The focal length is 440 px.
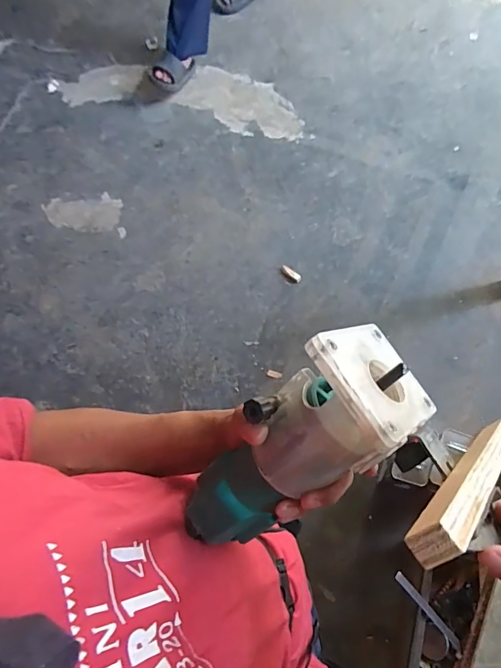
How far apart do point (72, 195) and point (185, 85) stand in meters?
0.684

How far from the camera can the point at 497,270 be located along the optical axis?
1624mm

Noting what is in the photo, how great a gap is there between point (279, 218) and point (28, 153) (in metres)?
1.018

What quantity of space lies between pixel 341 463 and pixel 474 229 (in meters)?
1.718

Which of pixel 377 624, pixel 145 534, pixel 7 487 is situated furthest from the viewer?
pixel 377 624

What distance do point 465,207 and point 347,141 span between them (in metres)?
0.557

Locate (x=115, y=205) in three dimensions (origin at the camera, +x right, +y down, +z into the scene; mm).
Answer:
(-493, -453, 1943)

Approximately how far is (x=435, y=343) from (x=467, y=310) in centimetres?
18.0

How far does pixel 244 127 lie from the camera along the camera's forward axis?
6.783 feet

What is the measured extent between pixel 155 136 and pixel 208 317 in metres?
0.844

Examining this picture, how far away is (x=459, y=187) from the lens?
1807 mm

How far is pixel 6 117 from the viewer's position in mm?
2156

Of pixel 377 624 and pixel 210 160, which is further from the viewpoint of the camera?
pixel 210 160

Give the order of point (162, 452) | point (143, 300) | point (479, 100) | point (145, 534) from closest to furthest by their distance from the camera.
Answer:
1. point (145, 534)
2. point (162, 452)
3. point (143, 300)
4. point (479, 100)

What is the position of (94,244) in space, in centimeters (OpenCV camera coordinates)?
(-56.3, -29.9, 188.2)

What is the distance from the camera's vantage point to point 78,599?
23.3 centimetres

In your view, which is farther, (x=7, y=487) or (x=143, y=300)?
(x=143, y=300)

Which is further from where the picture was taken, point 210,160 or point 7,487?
point 210,160

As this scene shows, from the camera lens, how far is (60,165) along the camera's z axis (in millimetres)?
2046

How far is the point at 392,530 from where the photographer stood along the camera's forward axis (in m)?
1.228

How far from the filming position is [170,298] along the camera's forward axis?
1.724 m

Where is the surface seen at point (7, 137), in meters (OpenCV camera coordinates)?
(-0.923, -0.720, 2.117)

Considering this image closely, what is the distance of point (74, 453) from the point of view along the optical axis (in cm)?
42.5
